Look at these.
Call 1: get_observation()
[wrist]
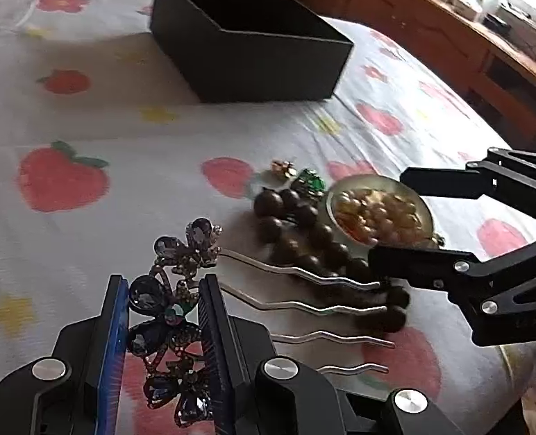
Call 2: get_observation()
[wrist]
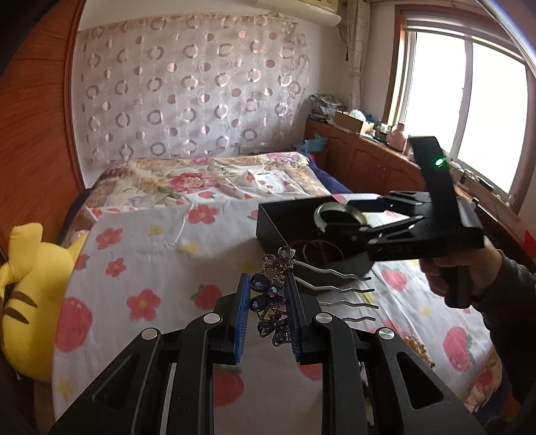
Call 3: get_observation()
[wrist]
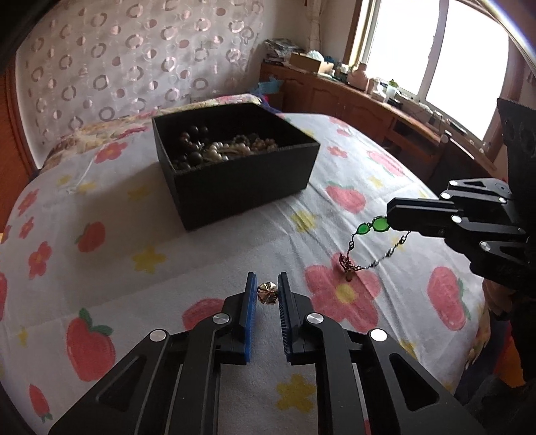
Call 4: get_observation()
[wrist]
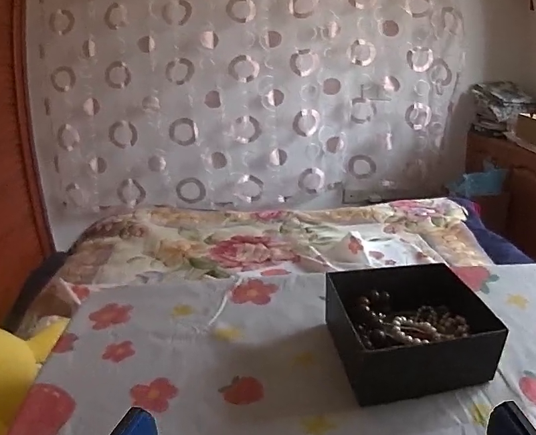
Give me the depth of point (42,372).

~13.6in

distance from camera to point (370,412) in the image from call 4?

~11.1in

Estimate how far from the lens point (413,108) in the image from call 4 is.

~81.7in

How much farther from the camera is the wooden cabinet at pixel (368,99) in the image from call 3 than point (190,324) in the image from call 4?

24.2in

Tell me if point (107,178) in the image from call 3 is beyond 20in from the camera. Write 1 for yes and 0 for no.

0

